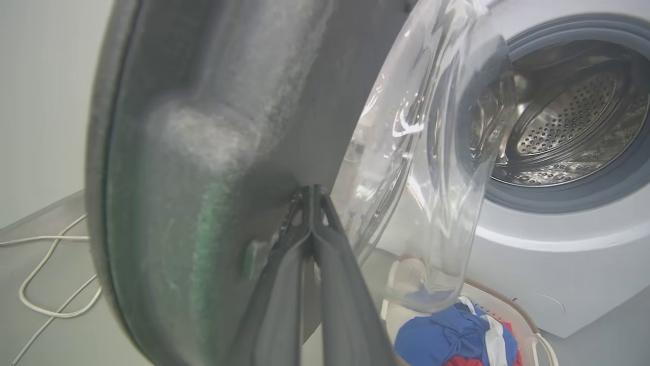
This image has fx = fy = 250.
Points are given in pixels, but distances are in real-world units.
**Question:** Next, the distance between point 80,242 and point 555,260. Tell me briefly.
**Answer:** It's about 115.0 cm.

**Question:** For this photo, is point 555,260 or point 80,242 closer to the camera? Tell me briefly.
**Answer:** Point 555,260 is nearer the lens.

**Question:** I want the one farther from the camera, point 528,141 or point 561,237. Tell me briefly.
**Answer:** The more distant is point 528,141.

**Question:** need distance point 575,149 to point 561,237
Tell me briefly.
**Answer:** They're about 34.7 cm apart.

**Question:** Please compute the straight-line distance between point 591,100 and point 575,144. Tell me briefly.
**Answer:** It's about 12.0 cm.

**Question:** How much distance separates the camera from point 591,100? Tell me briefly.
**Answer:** 59.7 cm or so.

